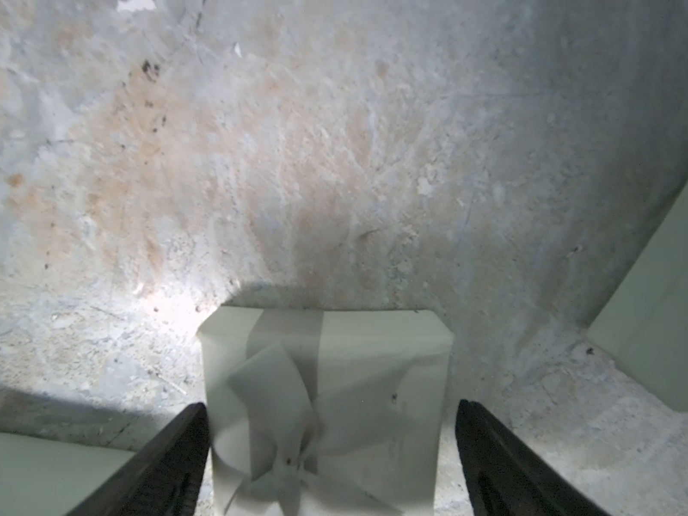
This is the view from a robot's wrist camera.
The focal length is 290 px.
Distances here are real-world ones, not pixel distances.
Operator: How far is the spot at pixel (260, 320) from the spot at pixel (450, 223)?
Robot: The estimated distance from the spot at pixel (450, 223) to the spot at pixel (260, 320) is 0.068 metres.
Operator: How far is the spot at pixel (236, 163) from the spot at pixel (421, 447)?
Robot: The estimated distance from the spot at pixel (421, 447) to the spot at pixel (236, 163) is 0.099 metres.
Operator: How far is the spot at pixel (99, 337) from the spot at pixel (363, 143)?
Robot: The estimated distance from the spot at pixel (363, 143) to the spot at pixel (99, 337) is 0.112 metres.
Operator: The spot at pixel (421, 447): less than 0.04 metres from camera?
Robot: no
